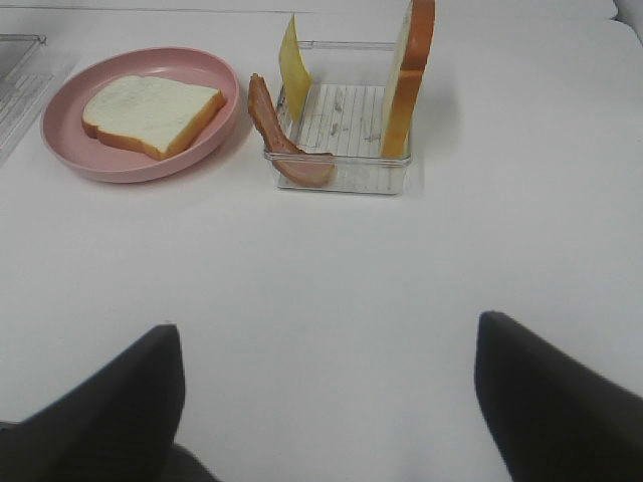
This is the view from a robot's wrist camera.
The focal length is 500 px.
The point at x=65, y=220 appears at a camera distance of four hundred sixty-nine millimetres.
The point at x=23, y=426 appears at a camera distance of seventy-seven millimetres.
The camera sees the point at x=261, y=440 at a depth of three hundred thirty-six millimetres.
